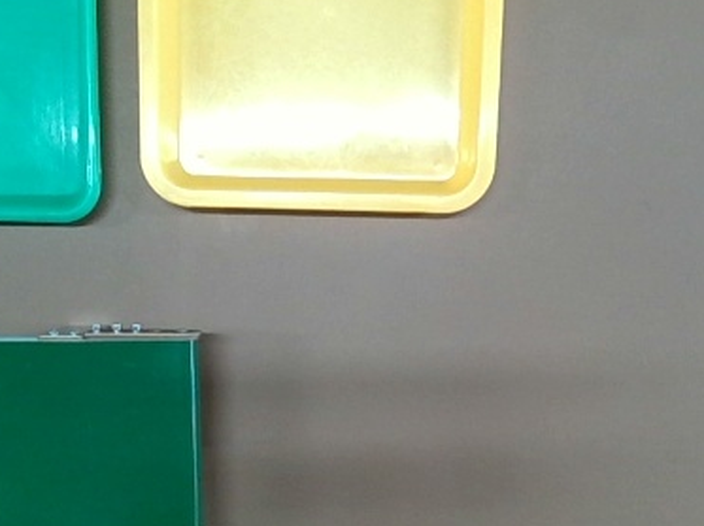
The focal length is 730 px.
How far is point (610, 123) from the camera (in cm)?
56.4
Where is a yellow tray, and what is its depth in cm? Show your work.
Position in the image: (323, 17)
Edges: (140, 49), (499, 49)
Size in pixels = 499 - 140 = 359 px
True size ~ 26.3 cm
Distance = focal length * true size / size in pixels = 730 * 26.3 / 359 = 53.5 cm
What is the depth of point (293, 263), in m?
0.581
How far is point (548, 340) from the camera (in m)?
0.589
